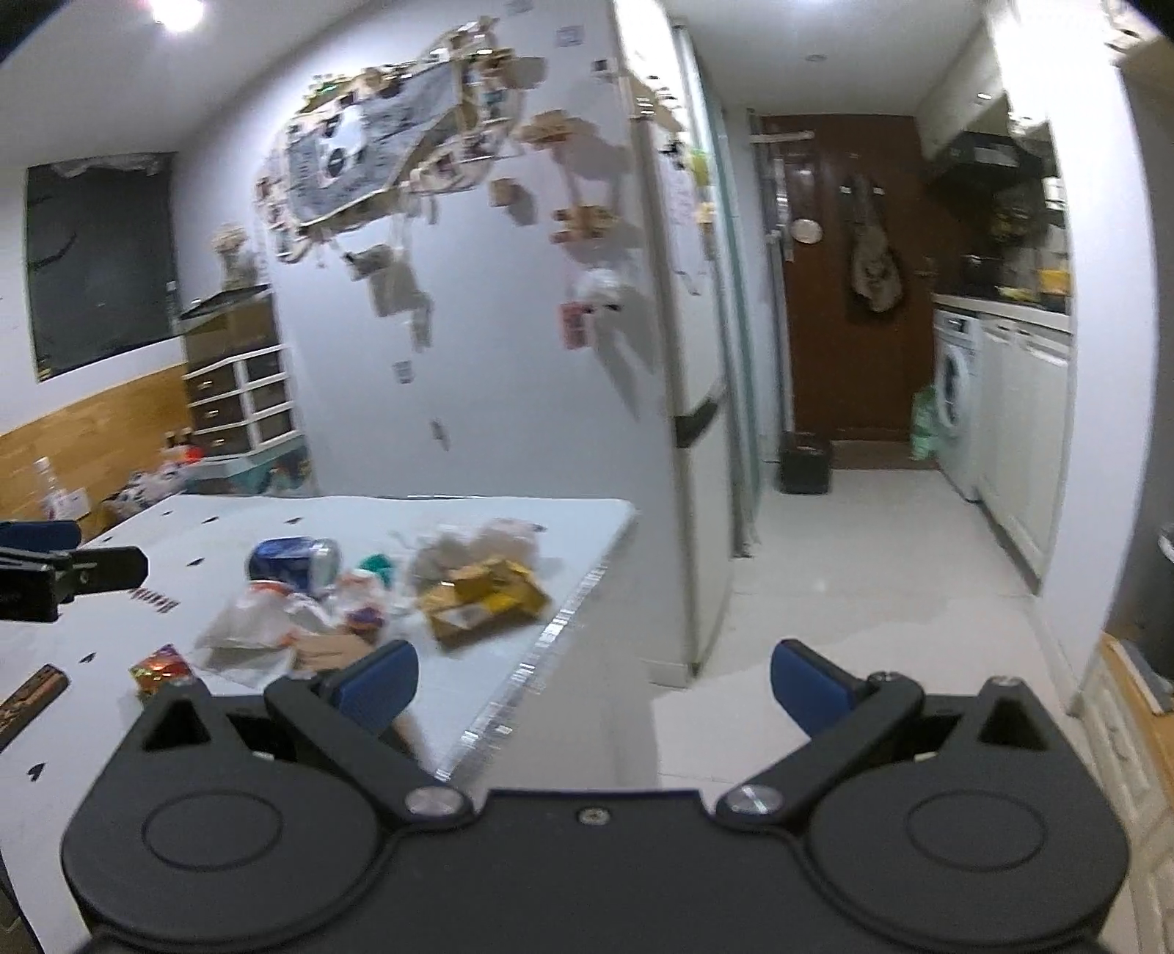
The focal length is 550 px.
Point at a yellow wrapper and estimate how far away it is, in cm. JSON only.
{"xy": [483, 599], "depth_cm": 41.9}
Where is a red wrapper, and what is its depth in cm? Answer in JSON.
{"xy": [161, 668], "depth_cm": 33.9}
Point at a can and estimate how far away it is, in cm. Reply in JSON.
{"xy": [293, 561], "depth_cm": 46.7}
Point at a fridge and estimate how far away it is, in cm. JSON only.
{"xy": [698, 366], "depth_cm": 123.6}
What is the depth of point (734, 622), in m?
1.611
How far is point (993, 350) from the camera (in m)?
1.616
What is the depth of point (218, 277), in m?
1.419
